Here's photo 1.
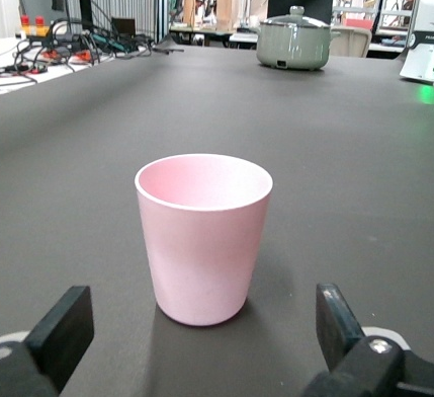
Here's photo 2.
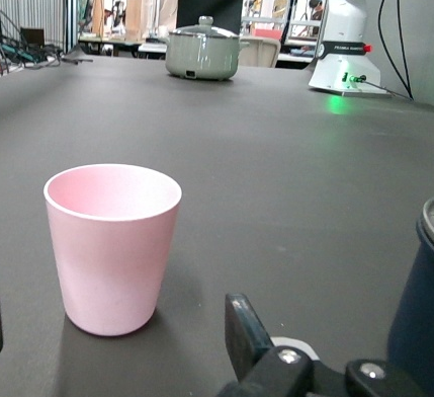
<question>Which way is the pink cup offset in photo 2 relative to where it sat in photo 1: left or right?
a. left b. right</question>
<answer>a.</answer>
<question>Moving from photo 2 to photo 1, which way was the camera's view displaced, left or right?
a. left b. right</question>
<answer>a.</answer>
